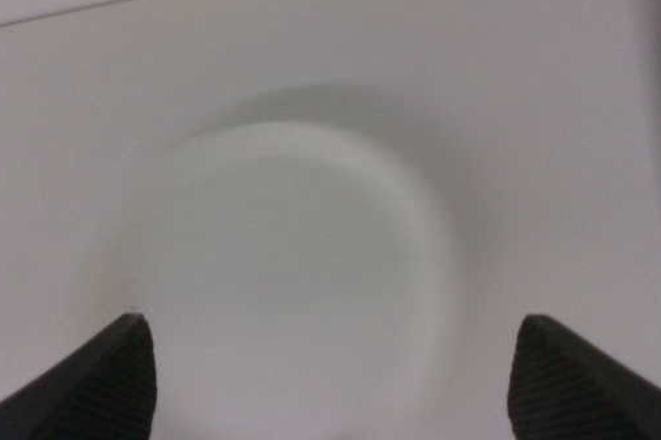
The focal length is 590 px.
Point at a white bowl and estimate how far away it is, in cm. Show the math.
Location: (288, 270)
Edges: (127, 280), (455, 280)
Size in pixels = 455 - 127 = 328 px
Real size ≈ 16.9 cm
Depth = focal length × real size / size in pixels = 590 × 16.9 / 328 = 30.4 cm
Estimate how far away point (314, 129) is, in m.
0.32
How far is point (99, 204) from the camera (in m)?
0.32
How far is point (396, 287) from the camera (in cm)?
29.9
